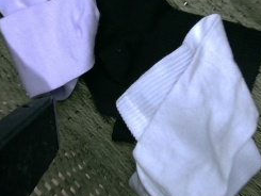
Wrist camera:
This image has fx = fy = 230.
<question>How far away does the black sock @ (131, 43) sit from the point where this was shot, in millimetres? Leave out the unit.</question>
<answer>212</answer>
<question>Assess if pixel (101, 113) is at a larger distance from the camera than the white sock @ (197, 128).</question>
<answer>yes</answer>
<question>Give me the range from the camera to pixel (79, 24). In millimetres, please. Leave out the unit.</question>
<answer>204</answer>
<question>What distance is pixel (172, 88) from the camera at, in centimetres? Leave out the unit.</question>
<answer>17.4</answer>
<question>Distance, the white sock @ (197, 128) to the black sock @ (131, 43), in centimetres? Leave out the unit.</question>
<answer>9.8</answer>
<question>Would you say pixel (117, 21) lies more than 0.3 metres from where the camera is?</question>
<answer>no</answer>
